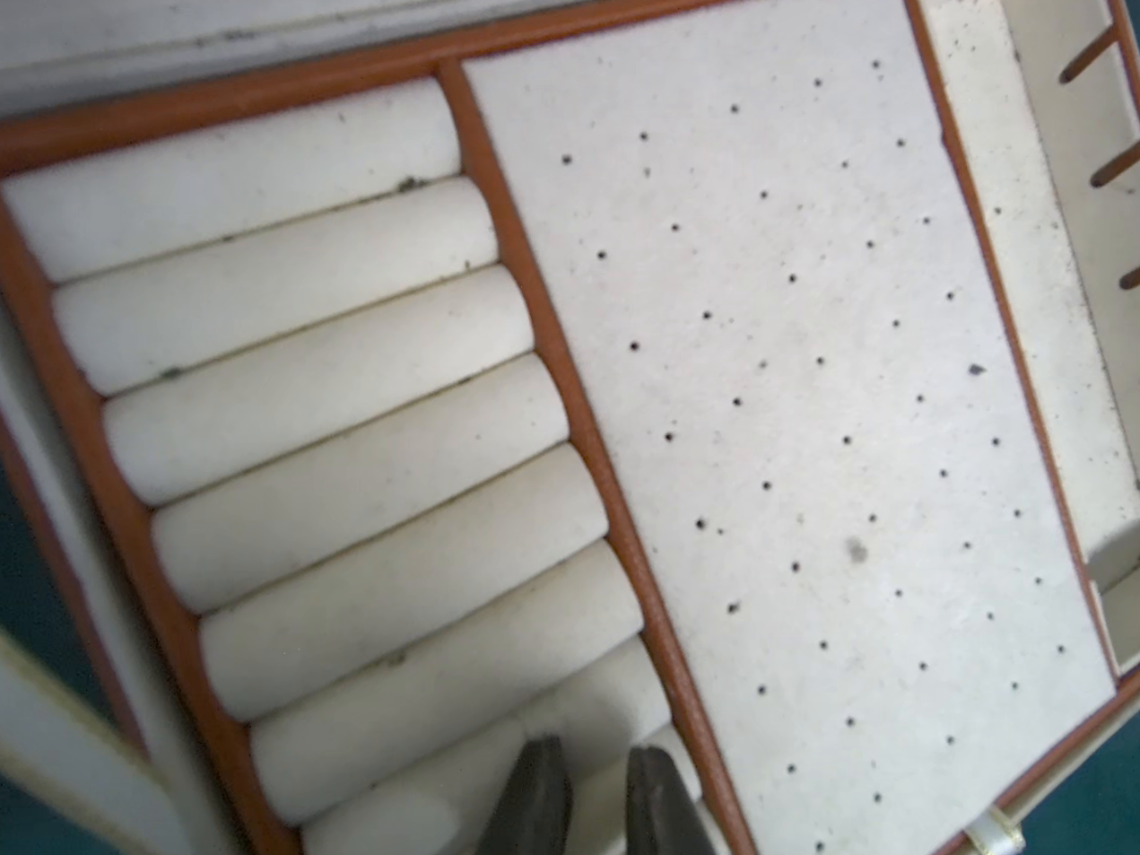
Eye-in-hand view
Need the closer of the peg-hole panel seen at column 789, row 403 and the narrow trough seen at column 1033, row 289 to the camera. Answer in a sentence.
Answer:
That would be the peg-hole panel.
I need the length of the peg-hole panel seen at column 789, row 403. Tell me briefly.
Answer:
Around 0.145 m long.
